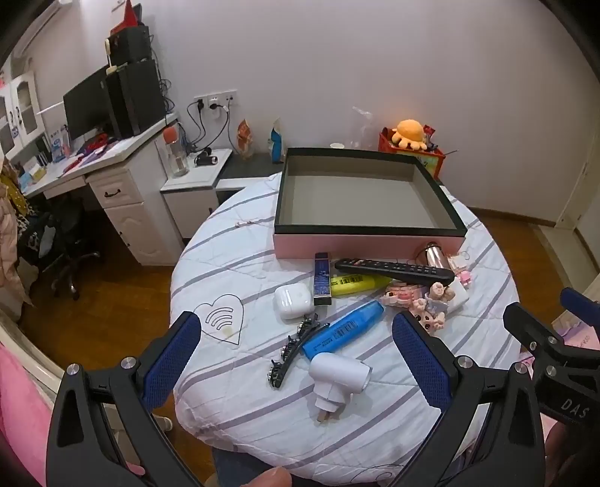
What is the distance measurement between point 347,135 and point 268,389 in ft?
4.063

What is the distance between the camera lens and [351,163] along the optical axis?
1.456 feet

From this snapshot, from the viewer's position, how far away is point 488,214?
1.440 m

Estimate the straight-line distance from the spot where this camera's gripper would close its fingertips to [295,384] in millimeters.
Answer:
127

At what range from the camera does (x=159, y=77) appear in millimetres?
857

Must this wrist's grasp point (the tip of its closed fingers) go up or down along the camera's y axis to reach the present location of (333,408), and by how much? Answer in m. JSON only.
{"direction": "down", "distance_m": 0.110}

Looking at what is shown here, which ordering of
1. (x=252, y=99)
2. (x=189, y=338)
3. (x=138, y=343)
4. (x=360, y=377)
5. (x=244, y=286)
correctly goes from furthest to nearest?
(x=252, y=99) > (x=138, y=343) > (x=244, y=286) > (x=360, y=377) > (x=189, y=338)

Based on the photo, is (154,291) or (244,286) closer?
(244,286)

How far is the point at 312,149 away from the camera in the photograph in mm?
431

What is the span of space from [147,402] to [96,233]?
2.169 metres

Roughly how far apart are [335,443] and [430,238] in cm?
27.7

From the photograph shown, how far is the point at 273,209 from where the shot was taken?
1.277 feet

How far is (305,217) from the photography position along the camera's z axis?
369 mm

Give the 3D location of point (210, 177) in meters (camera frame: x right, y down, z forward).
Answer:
(-0.399, -0.330, 1.015)

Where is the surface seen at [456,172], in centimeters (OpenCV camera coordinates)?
(109.6, -50.5, 122.3)

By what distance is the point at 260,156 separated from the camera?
1.202m

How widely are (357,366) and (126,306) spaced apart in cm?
134.3

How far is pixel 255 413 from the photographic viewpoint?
18.2cm

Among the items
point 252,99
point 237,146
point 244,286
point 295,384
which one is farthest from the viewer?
point 237,146

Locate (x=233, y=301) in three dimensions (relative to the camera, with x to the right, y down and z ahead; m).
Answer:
(-0.075, 0.067, 0.270)

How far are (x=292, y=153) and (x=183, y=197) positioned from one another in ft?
2.632

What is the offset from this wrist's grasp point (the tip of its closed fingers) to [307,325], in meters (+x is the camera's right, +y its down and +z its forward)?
(0.014, 0.051, 0.110)

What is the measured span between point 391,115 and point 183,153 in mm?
1111

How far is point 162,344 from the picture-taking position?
0.251 ft

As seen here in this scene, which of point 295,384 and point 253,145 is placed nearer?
point 295,384

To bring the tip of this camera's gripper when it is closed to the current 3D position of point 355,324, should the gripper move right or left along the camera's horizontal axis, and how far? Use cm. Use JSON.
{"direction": "right", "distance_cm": 6.6}

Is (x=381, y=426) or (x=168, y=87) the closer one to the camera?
(x=381, y=426)
